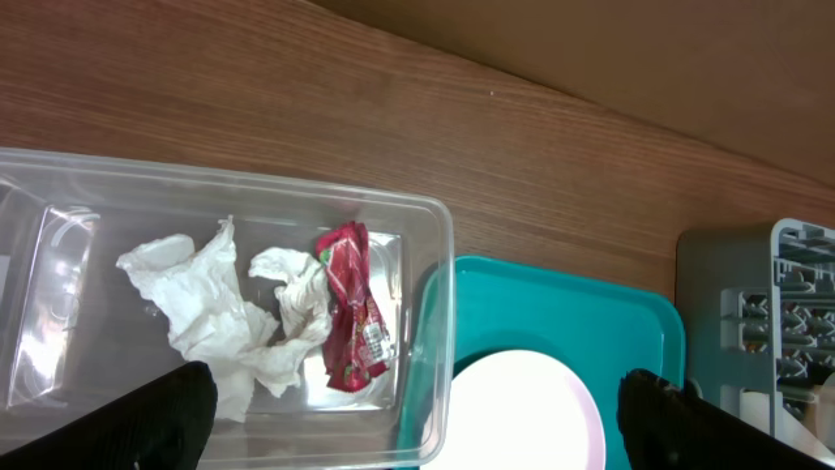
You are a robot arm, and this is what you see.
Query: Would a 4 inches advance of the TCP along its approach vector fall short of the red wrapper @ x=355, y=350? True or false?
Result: true
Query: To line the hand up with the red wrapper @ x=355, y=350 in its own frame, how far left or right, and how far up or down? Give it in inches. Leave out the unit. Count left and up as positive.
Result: (2.0, -6.3)
